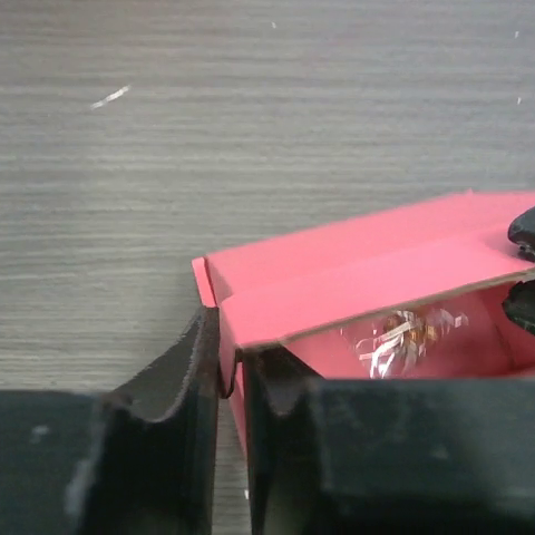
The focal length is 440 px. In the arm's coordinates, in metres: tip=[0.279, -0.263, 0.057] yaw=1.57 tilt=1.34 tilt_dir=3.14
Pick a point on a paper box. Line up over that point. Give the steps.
Paper box: pixel (407, 284)
Going straight down, the gripper lands at: (228, 357)
Gap right in the image ~ 0.038 m
Gap up in the image ~ -0.010 m, after correcting for the viewing angle (in raw pixels, the point is above the landing spot)
Image right, in the arm's axes = (cos(yaw), sin(yaw)) = (cos(1.57), sin(1.57)) = (0.001, 1.000)
Image up, in the arm's axes = (-sin(yaw), cos(yaw)) = (-1.000, 0.001)
Move = gap right * image right + gap up * image up = 0.038 * (0.001, 1.000) + (-0.010) * (-1.000, 0.001) = (0.010, 0.038) m
Target = tip + move = (0.279, -0.263) + (0.010, 0.038) = (0.289, -0.225) m
Length of the move = sqrt(0.010**2 + 0.038**2) = 0.039 m
Lined up before the move (within 0.02 m)? 0.039 >= 0.02, so no
